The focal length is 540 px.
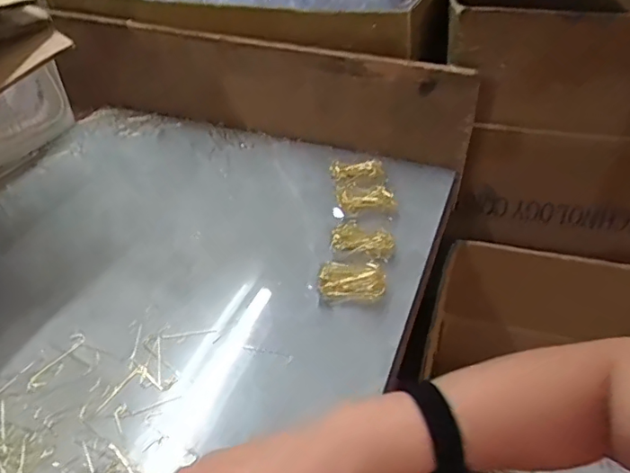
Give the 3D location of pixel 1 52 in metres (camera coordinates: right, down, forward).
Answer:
(-0.330, -0.193, 0.563)

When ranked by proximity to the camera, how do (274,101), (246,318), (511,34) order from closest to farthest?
(246,318) → (511,34) → (274,101)

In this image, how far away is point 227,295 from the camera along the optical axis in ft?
1.88

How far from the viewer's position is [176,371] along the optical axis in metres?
0.51

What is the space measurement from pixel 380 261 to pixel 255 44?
37.1 cm

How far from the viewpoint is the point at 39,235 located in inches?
26.68

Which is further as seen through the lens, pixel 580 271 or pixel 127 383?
pixel 580 271

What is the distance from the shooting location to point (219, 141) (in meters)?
0.85

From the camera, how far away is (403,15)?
697 mm

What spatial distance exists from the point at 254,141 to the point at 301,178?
0.450 feet

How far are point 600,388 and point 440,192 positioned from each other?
39.6 cm

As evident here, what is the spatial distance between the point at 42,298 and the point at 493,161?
646 millimetres

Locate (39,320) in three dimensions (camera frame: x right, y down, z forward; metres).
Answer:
(-0.293, 0.089, 0.569)

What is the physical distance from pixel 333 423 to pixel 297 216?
37.3 cm

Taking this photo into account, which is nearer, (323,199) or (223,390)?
(223,390)

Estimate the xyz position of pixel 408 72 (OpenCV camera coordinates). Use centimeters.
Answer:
(12.3, -21.6, 70.6)

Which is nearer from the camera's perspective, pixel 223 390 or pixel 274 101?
pixel 223 390

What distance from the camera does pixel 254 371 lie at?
50.4 centimetres

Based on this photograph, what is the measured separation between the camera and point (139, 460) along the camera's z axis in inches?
17.29

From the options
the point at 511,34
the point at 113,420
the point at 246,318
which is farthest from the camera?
the point at 511,34

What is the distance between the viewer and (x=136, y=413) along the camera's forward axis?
0.47 m

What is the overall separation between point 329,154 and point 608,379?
519 mm

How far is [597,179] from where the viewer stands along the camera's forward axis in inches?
32.91
